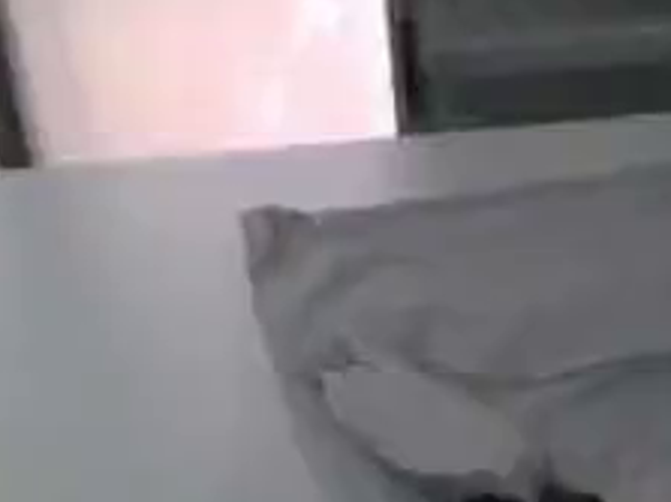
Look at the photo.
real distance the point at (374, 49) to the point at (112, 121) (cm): 48.3
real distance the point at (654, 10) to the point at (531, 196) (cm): 79.4
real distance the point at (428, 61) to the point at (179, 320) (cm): 78.0
